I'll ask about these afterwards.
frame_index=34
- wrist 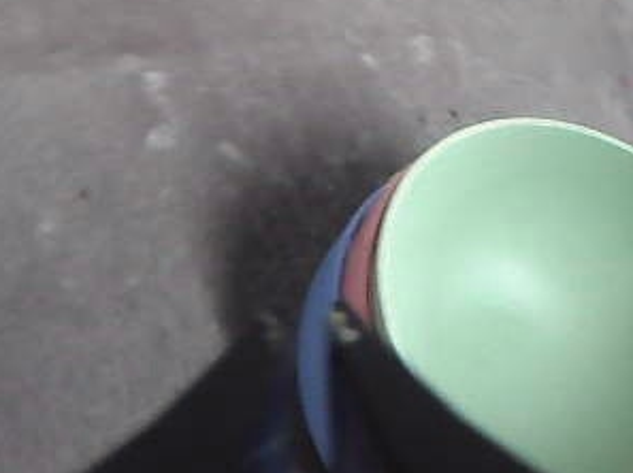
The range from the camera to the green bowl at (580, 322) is 0.402 m.
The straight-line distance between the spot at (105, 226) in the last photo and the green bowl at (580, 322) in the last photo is 0.195 m.
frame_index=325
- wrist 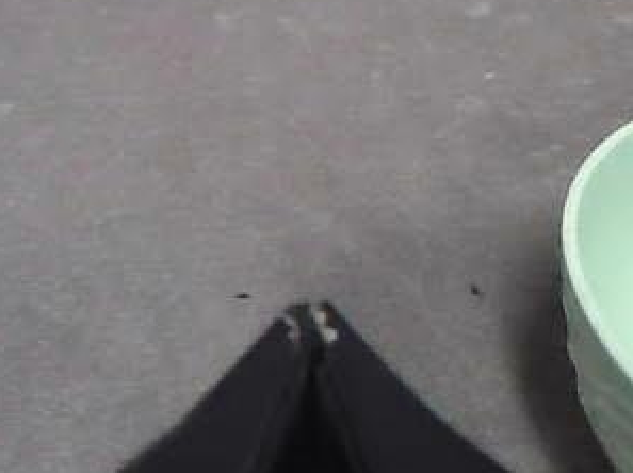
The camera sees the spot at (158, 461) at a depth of 0.091 m.
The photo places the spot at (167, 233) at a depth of 0.334 m.
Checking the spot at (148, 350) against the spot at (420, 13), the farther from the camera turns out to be the spot at (420, 13).
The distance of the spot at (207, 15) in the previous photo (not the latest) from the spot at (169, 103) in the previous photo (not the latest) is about 0.060 m.
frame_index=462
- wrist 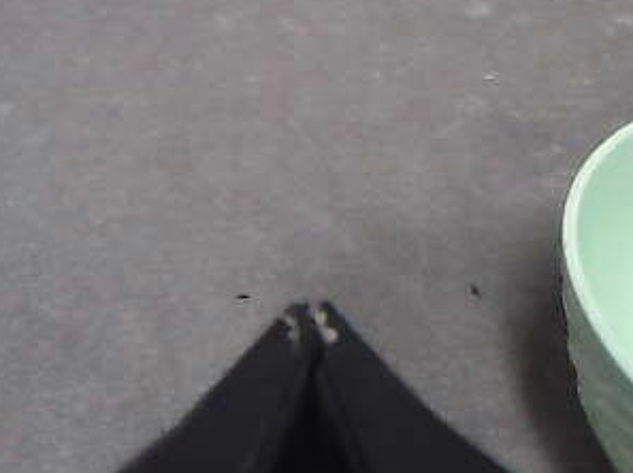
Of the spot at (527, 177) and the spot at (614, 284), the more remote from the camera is the spot at (527, 177).
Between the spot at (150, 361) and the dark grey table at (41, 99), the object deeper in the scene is the dark grey table at (41, 99).
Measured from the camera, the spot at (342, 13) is 0.462 m away.
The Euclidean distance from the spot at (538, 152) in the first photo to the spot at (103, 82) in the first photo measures 0.180 m.
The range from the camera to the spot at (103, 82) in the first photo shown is 0.402 m.
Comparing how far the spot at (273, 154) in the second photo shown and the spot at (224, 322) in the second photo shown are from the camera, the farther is the spot at (273, 154) in the second photo shown.
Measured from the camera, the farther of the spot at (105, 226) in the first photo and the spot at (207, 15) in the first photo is the spot at (207, 15) in the first photo.
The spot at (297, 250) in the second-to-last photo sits 0.326 m from the camera.
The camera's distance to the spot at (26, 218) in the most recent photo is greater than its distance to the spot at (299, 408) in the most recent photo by 0.233 m.
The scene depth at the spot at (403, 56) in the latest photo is 0.427 m.
